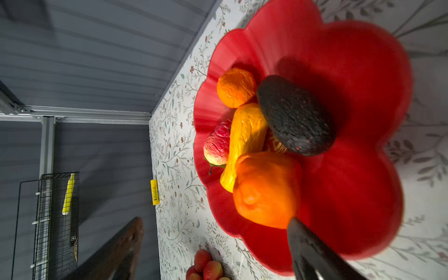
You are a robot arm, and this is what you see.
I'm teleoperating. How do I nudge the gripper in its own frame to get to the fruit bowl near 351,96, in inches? right 4.2, up 2.3, forward 2.3
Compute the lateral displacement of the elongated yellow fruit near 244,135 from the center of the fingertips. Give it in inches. right 1.4
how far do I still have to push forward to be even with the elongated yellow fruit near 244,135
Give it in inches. 4.3
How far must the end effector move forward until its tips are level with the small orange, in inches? 5.7
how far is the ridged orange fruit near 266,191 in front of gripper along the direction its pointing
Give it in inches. 1.6
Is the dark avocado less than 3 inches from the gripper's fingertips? No
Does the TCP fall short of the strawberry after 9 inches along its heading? No
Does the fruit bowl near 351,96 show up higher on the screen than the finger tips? Yes
